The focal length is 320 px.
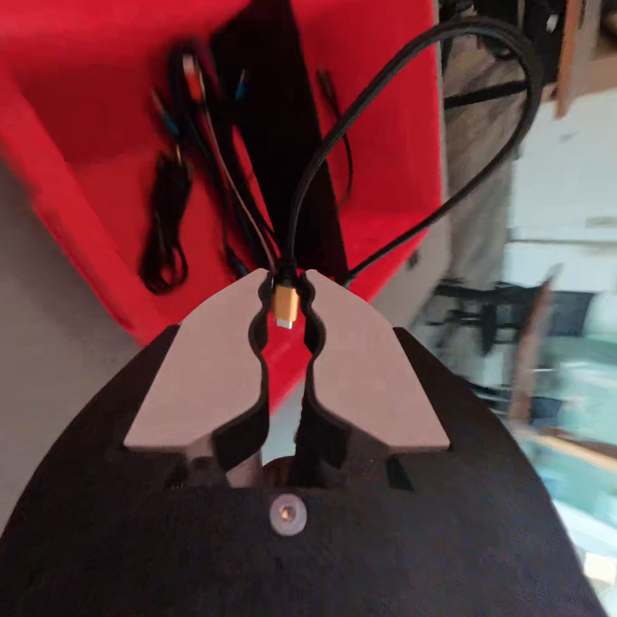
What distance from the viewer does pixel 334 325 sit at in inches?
3.80

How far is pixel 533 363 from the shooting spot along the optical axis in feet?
7.326

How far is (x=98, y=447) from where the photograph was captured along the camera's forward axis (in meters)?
0.062

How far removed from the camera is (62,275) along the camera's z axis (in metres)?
0.176

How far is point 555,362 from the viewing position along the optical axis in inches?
189.48

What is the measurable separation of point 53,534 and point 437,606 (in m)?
0.057

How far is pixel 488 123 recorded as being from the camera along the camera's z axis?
3.012m

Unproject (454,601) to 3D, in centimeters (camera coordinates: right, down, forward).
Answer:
(1.8, 3.8, 4.5)

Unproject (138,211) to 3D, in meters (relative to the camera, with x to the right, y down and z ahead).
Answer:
(-0.112, -0.064, 0.198)

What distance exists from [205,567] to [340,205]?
1.159 ft

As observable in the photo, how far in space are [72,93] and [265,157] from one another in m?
0.121

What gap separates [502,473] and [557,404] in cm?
429.9

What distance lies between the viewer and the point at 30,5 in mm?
102

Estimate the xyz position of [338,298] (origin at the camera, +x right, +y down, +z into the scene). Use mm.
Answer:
(9, -4, 108)

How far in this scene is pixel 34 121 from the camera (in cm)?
11.6

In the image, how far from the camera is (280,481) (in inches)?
13.20
